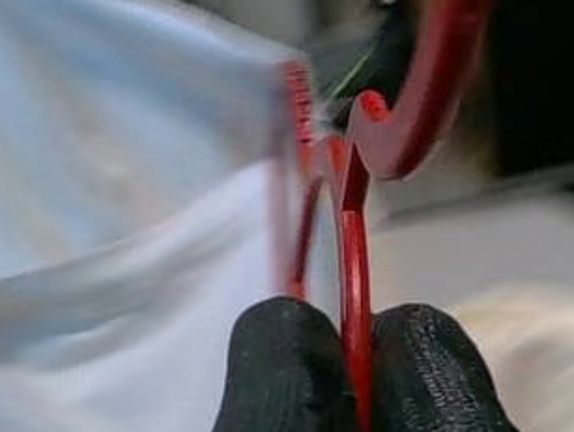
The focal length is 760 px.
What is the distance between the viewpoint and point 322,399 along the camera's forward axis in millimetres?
68

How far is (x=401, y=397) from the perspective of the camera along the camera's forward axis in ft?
0.235

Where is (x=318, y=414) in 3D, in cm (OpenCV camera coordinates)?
(0.3, 1.8, 6.6)

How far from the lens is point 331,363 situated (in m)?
0.075

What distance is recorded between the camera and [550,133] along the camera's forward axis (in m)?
0.909

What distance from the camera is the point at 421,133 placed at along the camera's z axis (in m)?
0.068

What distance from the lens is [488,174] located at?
961mm

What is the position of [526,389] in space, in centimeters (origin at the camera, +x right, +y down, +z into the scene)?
(10.1, 7.4, 30.8)

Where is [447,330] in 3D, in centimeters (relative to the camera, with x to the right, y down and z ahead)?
(1.8, 1.3, 8.1)

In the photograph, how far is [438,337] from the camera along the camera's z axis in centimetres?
7.9

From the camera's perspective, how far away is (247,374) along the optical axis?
0.073 meters

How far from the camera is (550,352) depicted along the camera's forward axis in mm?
314
